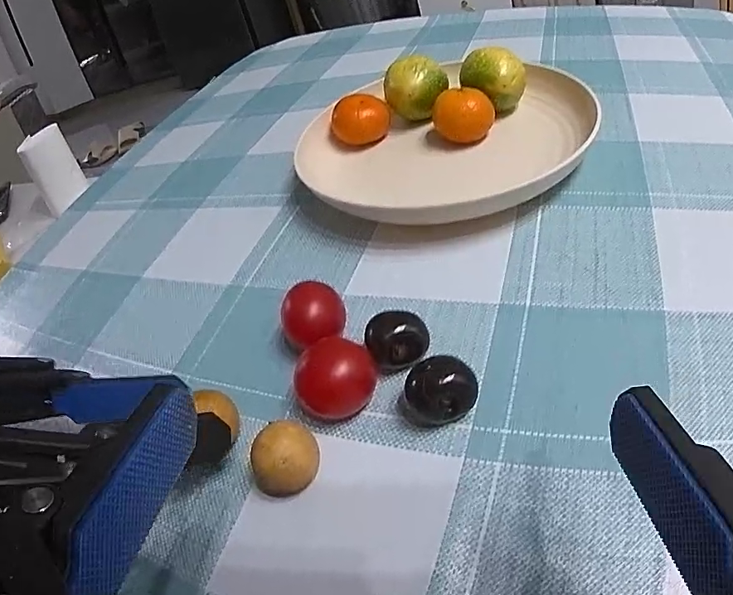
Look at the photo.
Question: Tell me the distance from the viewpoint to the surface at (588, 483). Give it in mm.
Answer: 138 mm

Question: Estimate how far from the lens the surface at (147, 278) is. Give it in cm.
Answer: 32.0 cm

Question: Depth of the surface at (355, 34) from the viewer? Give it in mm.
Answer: 581 mm

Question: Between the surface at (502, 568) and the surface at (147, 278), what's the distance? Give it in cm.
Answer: 28.1 cm

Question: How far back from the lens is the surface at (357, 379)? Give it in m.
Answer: 0.171 m

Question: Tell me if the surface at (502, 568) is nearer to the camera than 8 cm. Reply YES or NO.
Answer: NO

